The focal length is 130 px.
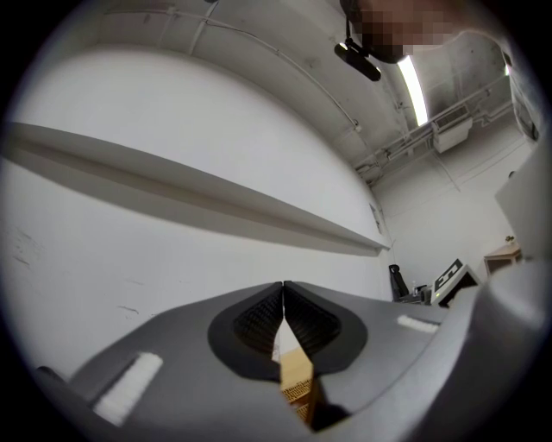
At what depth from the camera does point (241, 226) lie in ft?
2.017

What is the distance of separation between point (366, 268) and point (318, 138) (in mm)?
1816

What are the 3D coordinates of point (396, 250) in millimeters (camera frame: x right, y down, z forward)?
(2500, 634, 2165)

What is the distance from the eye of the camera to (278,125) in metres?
0.933

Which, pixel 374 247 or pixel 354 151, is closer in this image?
pixel 374 247

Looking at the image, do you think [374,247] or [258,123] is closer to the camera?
[258,123]

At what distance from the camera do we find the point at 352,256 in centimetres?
123.8

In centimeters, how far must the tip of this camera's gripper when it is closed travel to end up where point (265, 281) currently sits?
53.4

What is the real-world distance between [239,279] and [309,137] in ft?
4.940

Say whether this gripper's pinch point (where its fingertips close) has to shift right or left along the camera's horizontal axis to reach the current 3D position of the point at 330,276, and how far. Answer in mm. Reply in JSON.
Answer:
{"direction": "right", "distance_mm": 384}

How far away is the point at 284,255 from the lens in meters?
0.710

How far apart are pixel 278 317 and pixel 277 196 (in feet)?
1.758

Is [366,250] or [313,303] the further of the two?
[366,250]

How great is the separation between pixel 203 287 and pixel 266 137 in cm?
88.1

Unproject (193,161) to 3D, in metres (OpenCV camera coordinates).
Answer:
(-0.306, -0.213, 0.395)

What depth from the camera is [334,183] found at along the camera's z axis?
3.837ft

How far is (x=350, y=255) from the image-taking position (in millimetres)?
1219

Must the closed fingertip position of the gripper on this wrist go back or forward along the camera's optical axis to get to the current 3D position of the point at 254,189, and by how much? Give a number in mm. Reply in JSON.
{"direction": "forward", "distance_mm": 413}

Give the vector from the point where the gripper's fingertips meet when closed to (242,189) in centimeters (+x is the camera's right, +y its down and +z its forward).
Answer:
(-15.5, -18.3, 40.5)

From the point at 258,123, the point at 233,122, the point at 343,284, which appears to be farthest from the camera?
the point at 343,284

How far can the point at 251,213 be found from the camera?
2.213 ft

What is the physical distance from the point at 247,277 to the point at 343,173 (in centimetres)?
172.0

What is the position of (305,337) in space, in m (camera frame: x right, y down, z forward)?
(0.020, 0.087, 0.077)

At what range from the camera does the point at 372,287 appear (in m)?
1.360

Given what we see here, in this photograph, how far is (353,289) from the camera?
3.426ft

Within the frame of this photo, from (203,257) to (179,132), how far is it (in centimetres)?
52.0

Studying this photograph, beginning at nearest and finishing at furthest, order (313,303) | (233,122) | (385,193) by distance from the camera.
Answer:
(313,303) < (233,122) < (385,193)
